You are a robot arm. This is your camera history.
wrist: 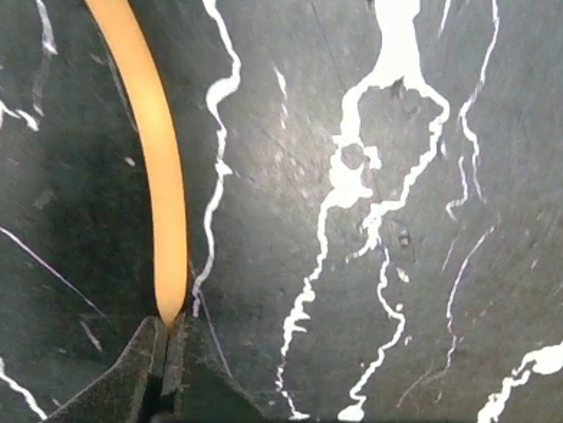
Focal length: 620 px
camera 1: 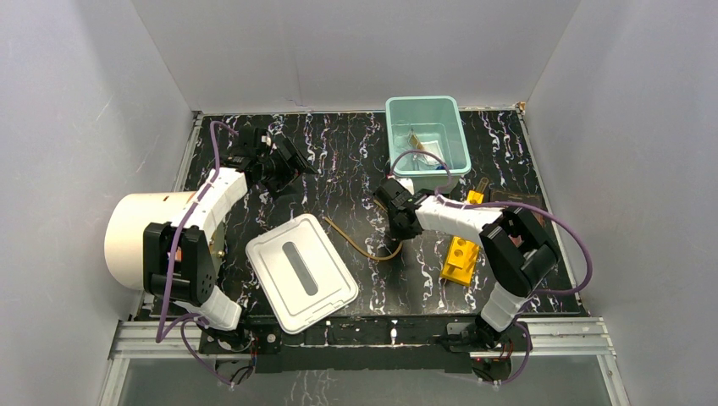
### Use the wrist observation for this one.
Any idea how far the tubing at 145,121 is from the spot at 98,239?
3.2cm

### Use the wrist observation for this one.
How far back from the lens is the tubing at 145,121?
12.9cm

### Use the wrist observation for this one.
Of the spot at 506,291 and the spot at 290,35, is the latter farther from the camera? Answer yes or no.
No

